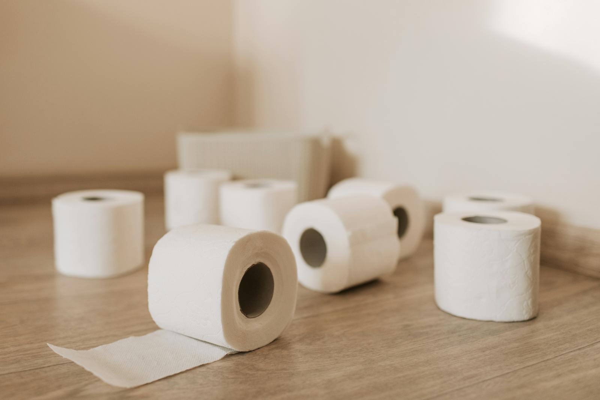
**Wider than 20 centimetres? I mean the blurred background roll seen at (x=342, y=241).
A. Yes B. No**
B.

